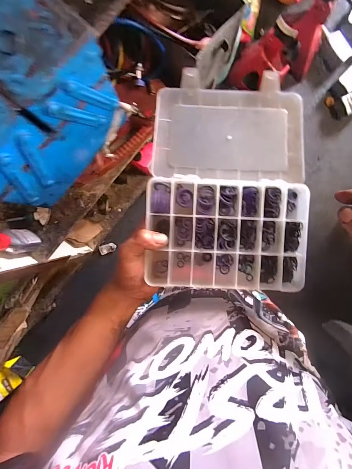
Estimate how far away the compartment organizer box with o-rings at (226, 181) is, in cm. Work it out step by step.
Edge pixels: (267, 70), (266, 289)
Real size: about 28.8 cm
Apparent size = sqrt((267 - 266)^2 + (289 - 70)^2) = 219 px
Focal length: about 250 px
Depth = focal length * real size / apparent size = 250 * 28.8 / 219 = 32.9 cm
